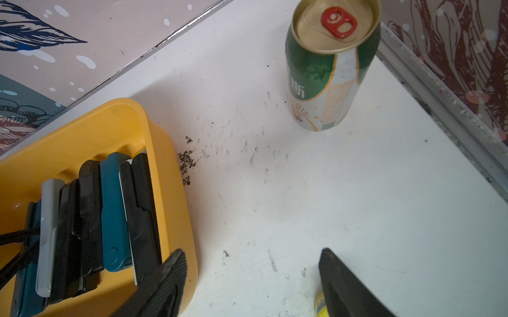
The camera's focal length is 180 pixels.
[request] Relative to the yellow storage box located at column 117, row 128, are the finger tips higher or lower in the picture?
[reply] Lower.
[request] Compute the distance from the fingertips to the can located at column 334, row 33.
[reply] Approximately 0.136 metres.
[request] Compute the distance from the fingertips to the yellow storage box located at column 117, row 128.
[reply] Approximately 0.245 metres.
